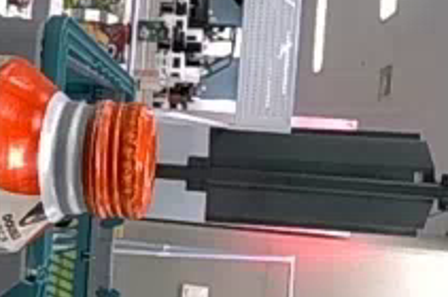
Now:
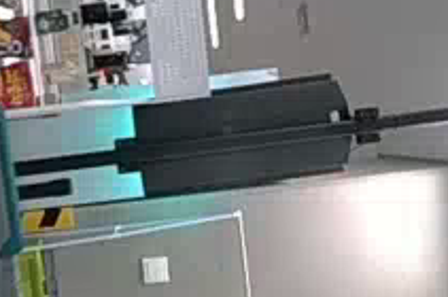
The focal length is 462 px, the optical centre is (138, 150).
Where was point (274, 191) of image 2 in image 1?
[333, 245]
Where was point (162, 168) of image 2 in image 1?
[230, 194]
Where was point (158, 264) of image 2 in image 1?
[198, 292]
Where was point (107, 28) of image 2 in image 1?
[180, 57]
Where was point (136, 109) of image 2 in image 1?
[214, 131]
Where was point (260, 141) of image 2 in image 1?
[336, 186]
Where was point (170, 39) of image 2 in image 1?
[261, 70]
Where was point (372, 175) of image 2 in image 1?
[440, 250]
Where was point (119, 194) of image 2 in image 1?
[179, 212]
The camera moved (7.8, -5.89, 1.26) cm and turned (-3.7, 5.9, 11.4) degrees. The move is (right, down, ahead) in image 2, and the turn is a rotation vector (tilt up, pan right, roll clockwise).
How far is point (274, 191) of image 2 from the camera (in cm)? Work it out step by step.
Match in image 1: (333, 245)
Lens distortion: small
Corrected for the turn = (333, 245) rotated by (3.7, -5.9, -11.4) degrees = (289, 178)
Shift in x = 289 − 274 = 15 px
Pixels from centre = 289 − 138 = 151 px
Depth = (focal length × move right − pixels from centre × move ahead) / shift = (462 × 7.8 − 151 × 1.26) / 15 = (3603.6 − 190.26) / 15 = 3413.34 / 15 = 227.6 cm
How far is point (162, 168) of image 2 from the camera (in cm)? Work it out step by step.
Match in image 1: (230, 194)
Lens distortion: small
Corrected for the turn = (230, 194) rotated by (3.7, -5.9, -11.4) degrees = (185, 150)
Shift in x = 185 − 162 = 23 px
Pixels from centre = 185 − 138 = 47 px
Depth = (focal length × move right − pixels from centre × move ahead) / shift = (462 × 7.8 − 47 × 1.26) / 23 = (3603.6 − 59.22) / 23 = 3544.38 / 23 = 154.1 cm
